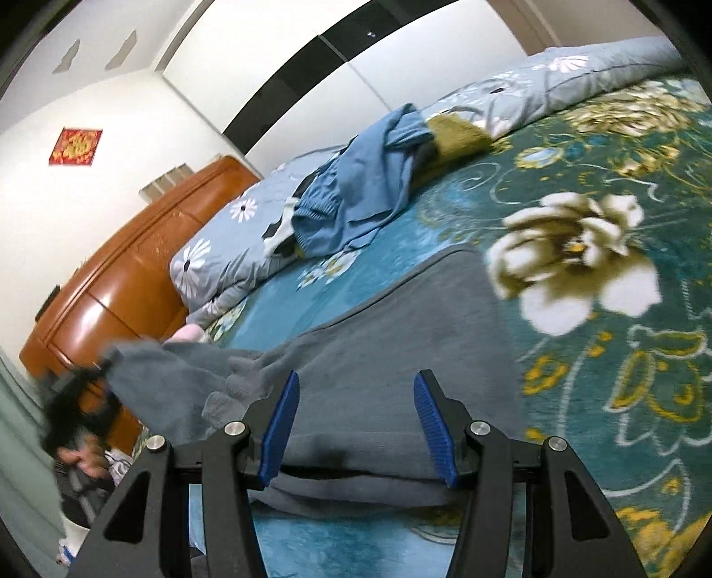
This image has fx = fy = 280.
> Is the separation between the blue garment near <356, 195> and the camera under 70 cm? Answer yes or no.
yes
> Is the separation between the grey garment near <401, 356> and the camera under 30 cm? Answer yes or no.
yes
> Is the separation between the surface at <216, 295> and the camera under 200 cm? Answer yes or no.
yes
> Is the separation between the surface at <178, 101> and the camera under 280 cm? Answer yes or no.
yes
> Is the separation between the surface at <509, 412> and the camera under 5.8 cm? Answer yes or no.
no
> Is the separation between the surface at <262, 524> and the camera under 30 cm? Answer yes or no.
yes
